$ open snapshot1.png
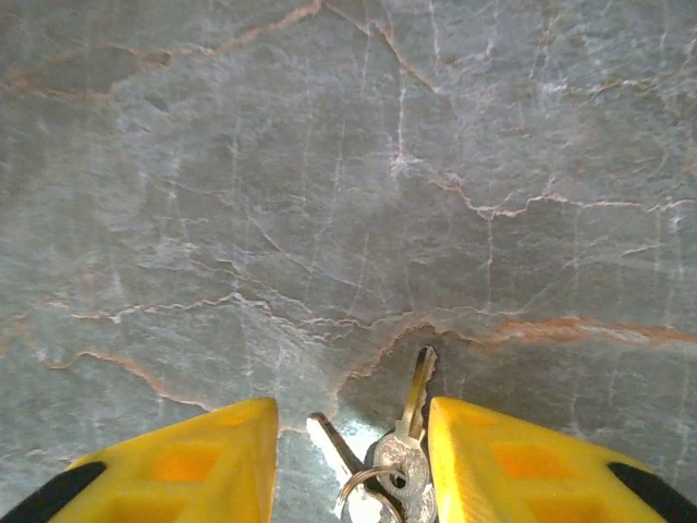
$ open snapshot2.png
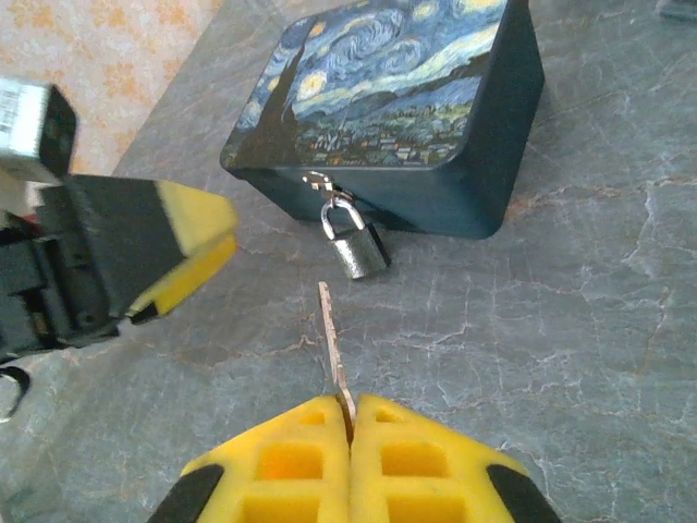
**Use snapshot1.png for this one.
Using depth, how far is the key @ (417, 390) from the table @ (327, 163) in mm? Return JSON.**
{"estimate_mm": 65}

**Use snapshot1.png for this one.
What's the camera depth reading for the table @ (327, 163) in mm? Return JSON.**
{"estimate_mm": 118}

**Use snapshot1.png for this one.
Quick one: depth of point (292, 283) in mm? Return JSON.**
{"estimate_mm": 122}

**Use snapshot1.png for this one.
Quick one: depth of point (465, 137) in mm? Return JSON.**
{"estimate_mm": 106}

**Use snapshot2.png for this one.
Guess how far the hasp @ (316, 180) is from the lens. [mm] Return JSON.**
{"estimate_mm": 238}

